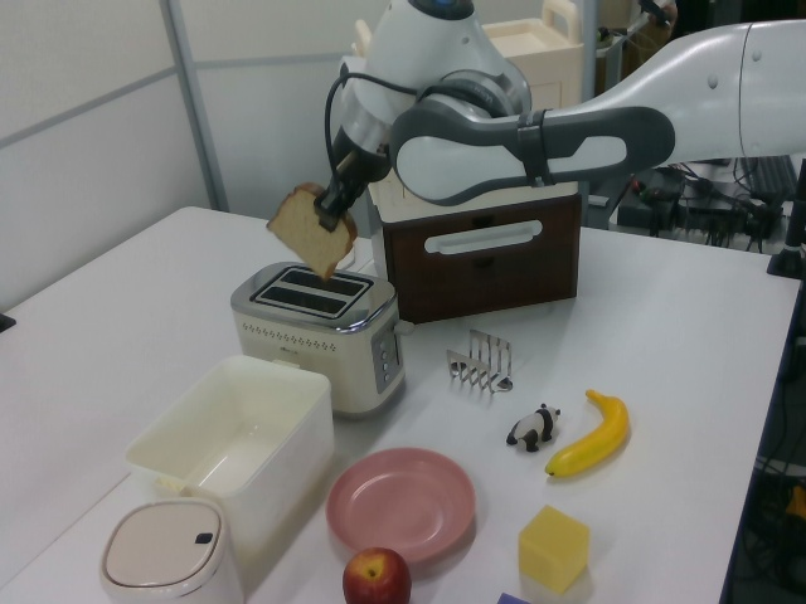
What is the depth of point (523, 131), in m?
0.664
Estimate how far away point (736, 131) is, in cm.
62.7
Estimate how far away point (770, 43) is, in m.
0.603
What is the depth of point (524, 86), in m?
0.778
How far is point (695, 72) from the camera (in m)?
0.623
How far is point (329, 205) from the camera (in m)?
0.904
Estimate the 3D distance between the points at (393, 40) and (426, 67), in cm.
4.0
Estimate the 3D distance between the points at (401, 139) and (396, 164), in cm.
2.7
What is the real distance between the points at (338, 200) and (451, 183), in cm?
27.3
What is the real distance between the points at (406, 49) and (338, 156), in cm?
18.2
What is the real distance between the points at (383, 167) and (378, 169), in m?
0.006
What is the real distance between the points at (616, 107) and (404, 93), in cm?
23.0
